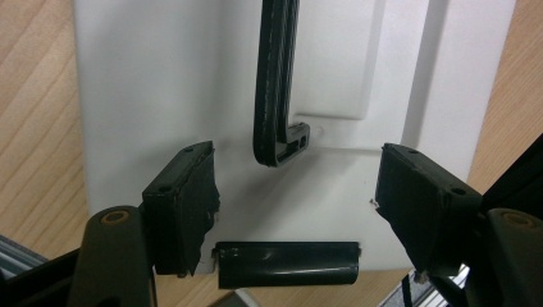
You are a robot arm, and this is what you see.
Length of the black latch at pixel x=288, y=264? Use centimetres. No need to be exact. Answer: 7
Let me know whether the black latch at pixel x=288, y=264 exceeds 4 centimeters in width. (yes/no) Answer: no
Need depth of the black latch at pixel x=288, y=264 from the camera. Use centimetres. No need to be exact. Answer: 13
